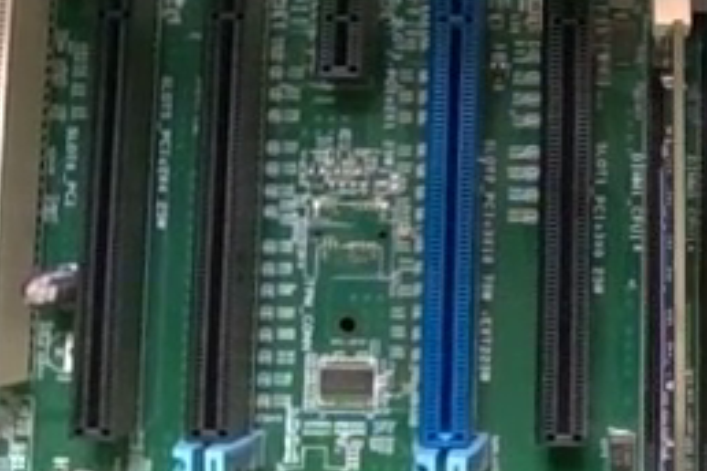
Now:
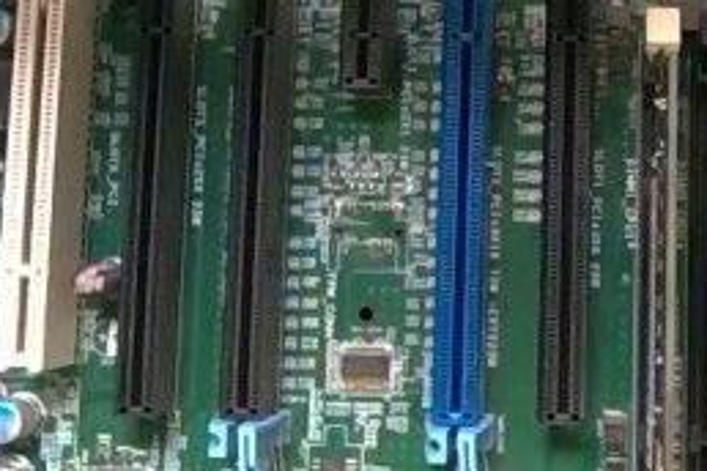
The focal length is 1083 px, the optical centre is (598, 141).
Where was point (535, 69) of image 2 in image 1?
[531, 56]
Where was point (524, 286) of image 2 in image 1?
[520, 293]
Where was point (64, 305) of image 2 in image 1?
[14, 316]
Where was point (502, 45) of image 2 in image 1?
[495, 29]
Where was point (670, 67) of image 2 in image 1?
[677, 52]
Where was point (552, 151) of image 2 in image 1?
[550, 145]
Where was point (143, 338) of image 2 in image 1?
[101, 352]
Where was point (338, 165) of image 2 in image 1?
[316, 162]
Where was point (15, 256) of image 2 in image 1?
out of view
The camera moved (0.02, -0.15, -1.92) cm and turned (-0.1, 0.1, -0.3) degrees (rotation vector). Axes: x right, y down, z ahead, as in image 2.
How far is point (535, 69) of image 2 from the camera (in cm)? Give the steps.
Same point in image 1: (531, 56)
Lens distortion: small
Without the rotation = (531, 56) rotated by (0.1, -0.1, 0.3) degrees = (530, 54)
Disparity in y = 54 - 69 = -15 px
Pixels from centre = 54 - 141 = -87 px
Depth = (focal length × move down - pixels from centre × move ahead) / disparity = (1083 × (-0.15) - (-87) × (-1.92)) / (-15) = (-162.45 - 167.04) / (-15) = -329.49 / (-15) = 22.0 cm
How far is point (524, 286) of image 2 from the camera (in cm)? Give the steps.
Same point in image 1: (520, 293)
Lens distortion: small
Without the rotation = (520, 293) rotated by (0.1, -0.1, 0.3) degrees = (517, 291)
Disparity in x = 517 - 524 = -7 px, too small to triangulate
Depth ≈ 21.9 cm
